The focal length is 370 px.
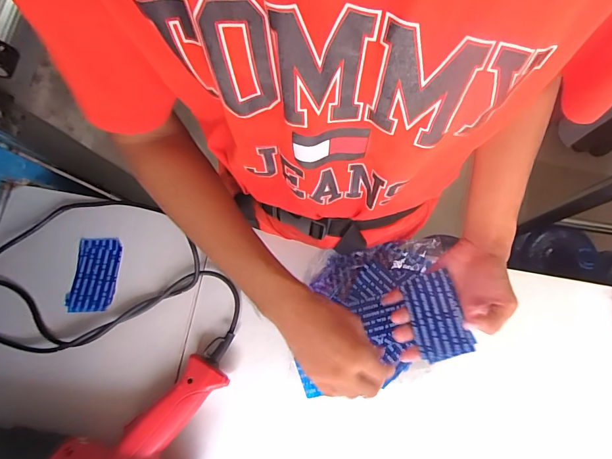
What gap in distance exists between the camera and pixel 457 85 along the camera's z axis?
8.14 inches

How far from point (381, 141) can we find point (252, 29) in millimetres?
113

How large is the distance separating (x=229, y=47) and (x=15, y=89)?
443 millimetres

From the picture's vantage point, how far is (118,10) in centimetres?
22.6

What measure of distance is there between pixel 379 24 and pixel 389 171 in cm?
11.8

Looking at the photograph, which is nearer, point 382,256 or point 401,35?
point 401,35

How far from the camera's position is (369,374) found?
1.219 ft

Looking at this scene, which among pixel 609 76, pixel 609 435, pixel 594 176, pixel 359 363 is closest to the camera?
pixel 609 76

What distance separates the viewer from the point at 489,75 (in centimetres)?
20.3

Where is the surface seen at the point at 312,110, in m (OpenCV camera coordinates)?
(0.005, -0.077, 0.238)

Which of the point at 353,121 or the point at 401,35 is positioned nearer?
the point at 401,35

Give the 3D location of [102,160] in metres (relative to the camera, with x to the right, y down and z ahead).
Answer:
(-0.355, -0.122, 0.686)

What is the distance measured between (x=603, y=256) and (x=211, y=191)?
3.776 feet

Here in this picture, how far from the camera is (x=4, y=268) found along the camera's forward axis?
1.805 ft

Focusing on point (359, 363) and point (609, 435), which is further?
point (609, 435)

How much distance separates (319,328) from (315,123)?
0.675ft

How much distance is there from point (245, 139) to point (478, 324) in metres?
0.292

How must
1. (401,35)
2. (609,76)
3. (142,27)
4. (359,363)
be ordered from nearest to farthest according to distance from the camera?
(401,35)
(142,27)
(609,76)
(359,363)

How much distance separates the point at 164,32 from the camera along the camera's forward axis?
0.715 ft

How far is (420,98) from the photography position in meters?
0.221

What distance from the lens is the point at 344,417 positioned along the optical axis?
1.824 ft

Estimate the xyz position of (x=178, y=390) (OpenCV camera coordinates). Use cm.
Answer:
(-15.4, 19.7, 46.7)

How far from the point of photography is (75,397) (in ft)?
1.620
